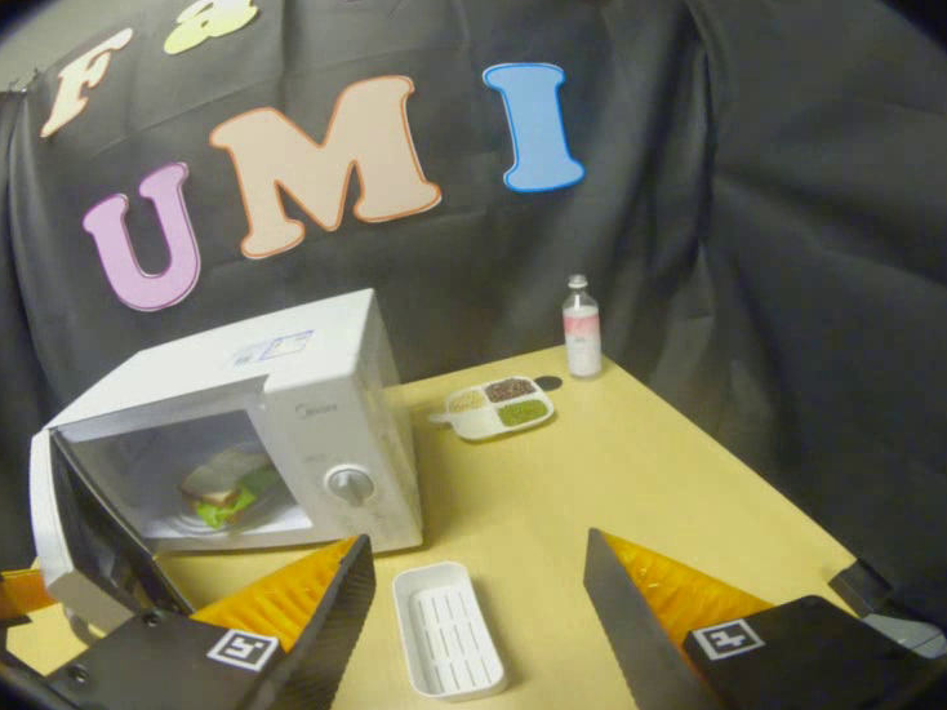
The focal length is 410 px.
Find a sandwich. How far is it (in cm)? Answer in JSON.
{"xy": [226, 488], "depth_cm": 41.7}
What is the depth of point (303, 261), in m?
0.620
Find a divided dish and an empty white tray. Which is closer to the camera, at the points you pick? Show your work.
Divided dish: at (497, 407), depth ≈ 62.6 cm
Empty white tray: at (448, 629), depth ≈ 29.4 cm
Depths: 29.4 < 62.6
Closer to the camera: empty white tray
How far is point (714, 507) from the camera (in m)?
0.365
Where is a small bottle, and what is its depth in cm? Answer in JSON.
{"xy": [581, 328], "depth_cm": 62.3}
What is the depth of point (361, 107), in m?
0.520
